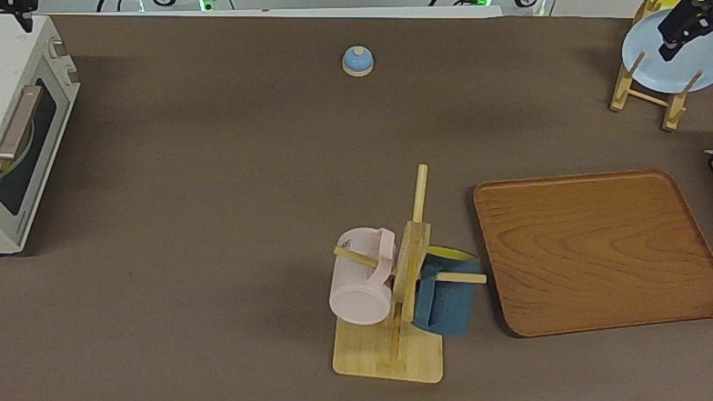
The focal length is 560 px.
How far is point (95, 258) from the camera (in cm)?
91.0
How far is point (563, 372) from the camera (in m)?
0.820
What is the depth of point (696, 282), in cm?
90.2
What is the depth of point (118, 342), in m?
0.837
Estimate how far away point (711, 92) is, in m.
1.123
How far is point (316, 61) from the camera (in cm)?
117.0
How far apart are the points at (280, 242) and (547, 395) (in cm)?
45.9
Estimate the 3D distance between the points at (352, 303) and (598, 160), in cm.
59.2
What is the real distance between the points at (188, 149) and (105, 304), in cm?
30.0
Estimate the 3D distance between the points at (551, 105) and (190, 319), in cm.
77.2
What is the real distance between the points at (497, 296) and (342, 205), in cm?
29.2
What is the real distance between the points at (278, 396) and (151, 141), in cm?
51.1
